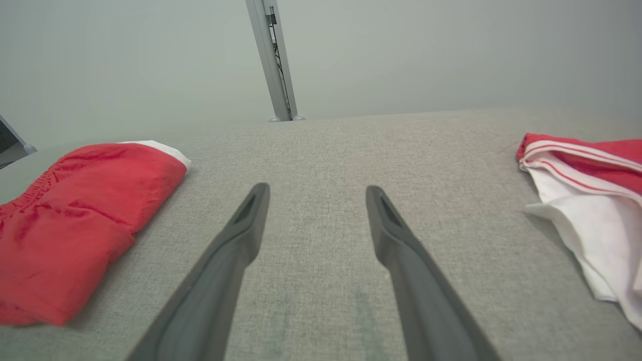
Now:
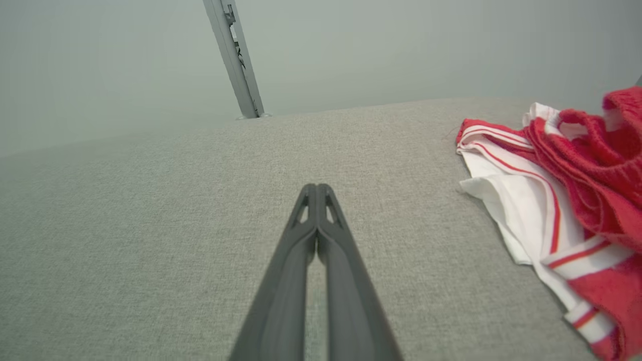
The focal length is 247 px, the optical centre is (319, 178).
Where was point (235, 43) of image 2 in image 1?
[274, 44]
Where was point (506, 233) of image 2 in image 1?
[585, 265]
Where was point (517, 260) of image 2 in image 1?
[599, 296]
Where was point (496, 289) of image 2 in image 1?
[578, 327]
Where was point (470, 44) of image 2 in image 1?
[519, 52]
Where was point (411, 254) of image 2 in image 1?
[478, 281]
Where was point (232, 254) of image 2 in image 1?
[281, 263]
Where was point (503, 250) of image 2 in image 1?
[582, 283]
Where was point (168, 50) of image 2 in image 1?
[209, 50]
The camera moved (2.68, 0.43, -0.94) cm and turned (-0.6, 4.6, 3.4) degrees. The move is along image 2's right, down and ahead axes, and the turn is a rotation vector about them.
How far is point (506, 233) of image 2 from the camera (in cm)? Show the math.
Match in image 1: (585, 265)
Lens distortion: too large to triangulate
Depth by eye ≈ 16.2 cm
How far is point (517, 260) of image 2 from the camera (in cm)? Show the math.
Match in image 1: (599, 296)
Lens distortion: too large to triangulate
Depth by eye ≈ 15.1 cm
